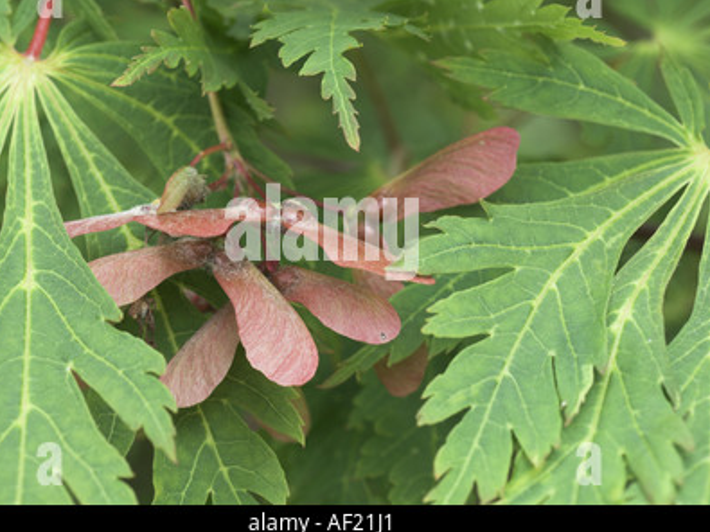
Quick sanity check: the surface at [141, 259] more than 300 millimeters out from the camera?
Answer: No.
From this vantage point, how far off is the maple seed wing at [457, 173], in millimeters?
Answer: It's about 189 millimeters away.
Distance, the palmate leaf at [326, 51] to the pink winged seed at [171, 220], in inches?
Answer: About 1.2 inches, straight-line.
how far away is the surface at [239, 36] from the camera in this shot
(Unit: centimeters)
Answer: 20.0 centimeters, roughly.
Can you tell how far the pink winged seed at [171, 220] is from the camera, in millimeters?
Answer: About 171 millimeters.
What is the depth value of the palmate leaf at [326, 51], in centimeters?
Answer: About 17.9 centimeters.
